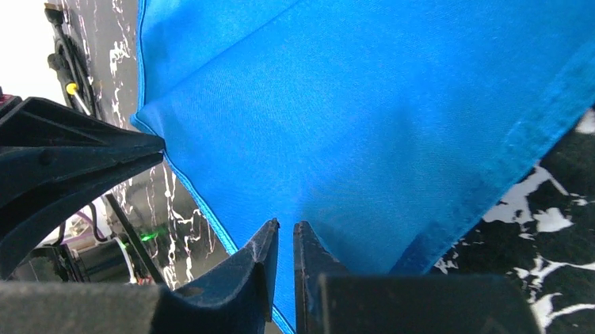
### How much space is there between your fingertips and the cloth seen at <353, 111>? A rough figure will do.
About 6 centimetres.

